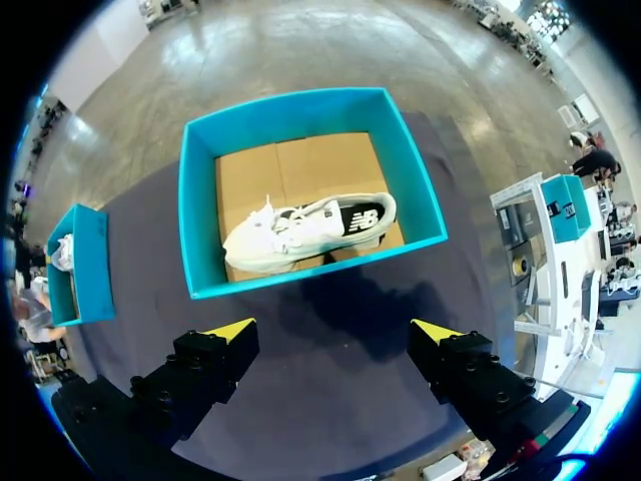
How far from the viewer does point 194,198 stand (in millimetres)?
283

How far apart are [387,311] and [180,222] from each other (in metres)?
0.390

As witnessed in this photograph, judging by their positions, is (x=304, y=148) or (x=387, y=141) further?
(x=304, y=148)

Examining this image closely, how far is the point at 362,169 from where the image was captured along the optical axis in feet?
1.393

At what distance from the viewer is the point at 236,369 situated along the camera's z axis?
0.275 feet

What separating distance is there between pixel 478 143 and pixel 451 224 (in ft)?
5.864

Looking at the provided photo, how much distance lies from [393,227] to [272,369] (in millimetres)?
372

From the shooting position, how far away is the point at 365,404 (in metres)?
0.362

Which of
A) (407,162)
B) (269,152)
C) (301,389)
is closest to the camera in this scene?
(407,162)

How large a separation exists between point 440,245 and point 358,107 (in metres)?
0.336

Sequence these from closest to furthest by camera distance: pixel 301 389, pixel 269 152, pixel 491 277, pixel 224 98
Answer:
pixel 301 389
pixel 269 152
pixel 491 277
pixel 224 98

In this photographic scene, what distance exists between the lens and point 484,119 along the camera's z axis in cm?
157.8

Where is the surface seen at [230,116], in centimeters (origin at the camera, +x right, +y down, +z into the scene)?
(-18.1, -22.6, 28.5)

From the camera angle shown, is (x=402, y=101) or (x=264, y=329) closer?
(x=264, y=329)

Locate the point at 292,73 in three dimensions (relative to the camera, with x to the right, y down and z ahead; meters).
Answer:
(-0.362, -1.503, 1.356)

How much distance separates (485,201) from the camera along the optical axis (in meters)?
0.465

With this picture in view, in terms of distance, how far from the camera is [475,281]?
42.7cm

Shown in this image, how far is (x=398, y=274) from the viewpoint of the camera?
0.405 metres

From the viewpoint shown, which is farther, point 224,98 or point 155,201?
point 224,98

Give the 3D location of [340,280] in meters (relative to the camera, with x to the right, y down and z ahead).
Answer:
(0.010, 0.063, 0.391)

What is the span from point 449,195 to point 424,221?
0.196 metres

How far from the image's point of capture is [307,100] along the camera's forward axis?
0.306 metres

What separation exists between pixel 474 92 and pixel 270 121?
2809mm
